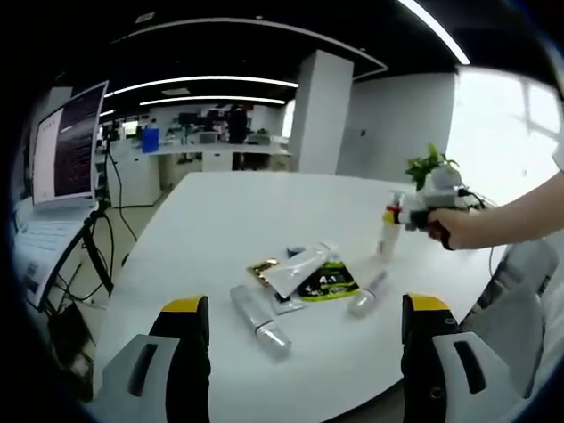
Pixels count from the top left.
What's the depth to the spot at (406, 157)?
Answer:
The distance from the camera to the spot at (406, 157) is 2.26 m.
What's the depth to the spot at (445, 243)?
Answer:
The distance from the camera to the spot at (445, 243) is 0.23 m.
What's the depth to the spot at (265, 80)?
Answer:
The distance from the camera to the spot at (265, 80) is 3.90 m.
